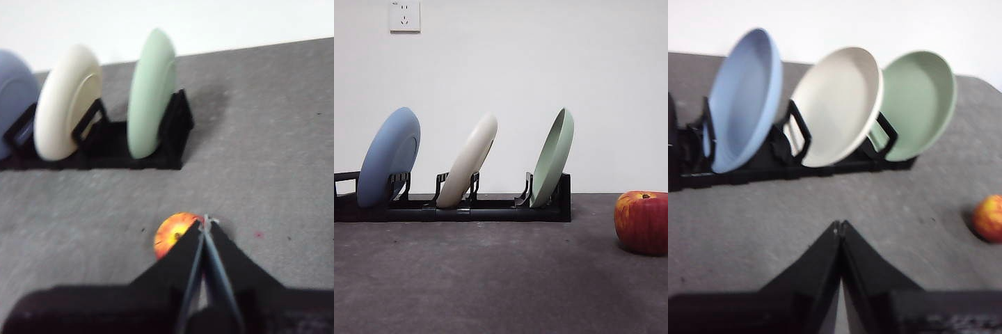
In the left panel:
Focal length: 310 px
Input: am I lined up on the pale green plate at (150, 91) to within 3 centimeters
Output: no
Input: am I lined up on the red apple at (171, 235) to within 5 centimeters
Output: no
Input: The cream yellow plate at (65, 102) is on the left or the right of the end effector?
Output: left
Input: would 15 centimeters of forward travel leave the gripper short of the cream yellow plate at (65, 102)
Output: yes
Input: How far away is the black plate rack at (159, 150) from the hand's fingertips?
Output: 38 centimeters
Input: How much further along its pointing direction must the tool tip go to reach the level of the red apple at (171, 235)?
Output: 18 centimeters
